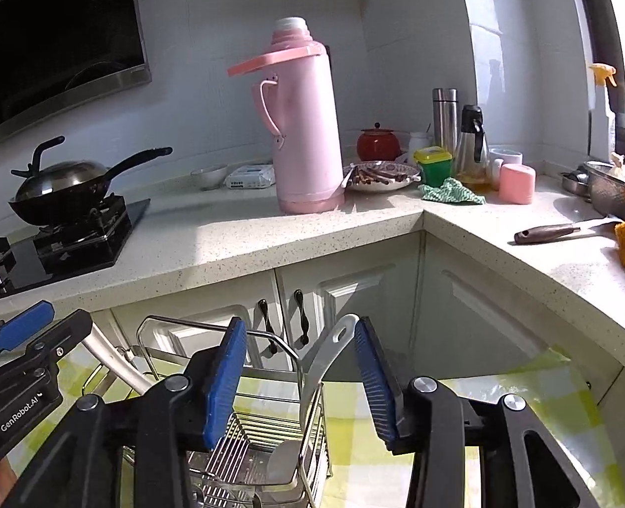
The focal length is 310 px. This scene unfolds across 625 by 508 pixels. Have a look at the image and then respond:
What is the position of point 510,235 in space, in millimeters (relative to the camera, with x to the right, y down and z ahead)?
(307, -27, 402)

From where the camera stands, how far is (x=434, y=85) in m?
0.69

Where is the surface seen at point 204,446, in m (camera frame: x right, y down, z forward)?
(-0.027, 0.049, 0.063)

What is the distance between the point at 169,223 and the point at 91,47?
57.6 cm

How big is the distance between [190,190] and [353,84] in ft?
2.20

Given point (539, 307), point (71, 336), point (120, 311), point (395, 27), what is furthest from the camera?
point (395, 27)

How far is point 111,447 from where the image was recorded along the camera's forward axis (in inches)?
2.26

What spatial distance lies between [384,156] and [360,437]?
2.590ft

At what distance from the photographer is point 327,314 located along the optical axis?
1.934 feet

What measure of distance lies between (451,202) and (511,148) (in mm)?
351

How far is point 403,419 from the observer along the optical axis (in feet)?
0.24

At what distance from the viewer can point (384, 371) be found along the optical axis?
0.09 meters

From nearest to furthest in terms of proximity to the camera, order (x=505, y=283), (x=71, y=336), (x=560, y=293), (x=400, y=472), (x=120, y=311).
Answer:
1. (x=71, y=336)
2. (x=400, y=472)
3. (x=560, y=293)
4. (x=505, y=283)
5. (x=120, y=311)

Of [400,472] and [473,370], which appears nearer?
[400,472]

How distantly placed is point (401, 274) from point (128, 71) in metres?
0.89

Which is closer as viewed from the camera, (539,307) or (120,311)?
(539,307)

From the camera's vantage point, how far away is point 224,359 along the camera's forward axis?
93 millimetres

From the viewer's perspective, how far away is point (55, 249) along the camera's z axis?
526 millimetres

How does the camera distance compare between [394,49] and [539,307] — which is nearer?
[539,307]

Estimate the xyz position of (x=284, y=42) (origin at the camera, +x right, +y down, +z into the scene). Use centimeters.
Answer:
(-4.5, -37.1, 44.4)

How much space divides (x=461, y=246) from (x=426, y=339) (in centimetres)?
28.8

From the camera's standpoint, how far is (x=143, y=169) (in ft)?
2.84

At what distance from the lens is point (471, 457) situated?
219 mm
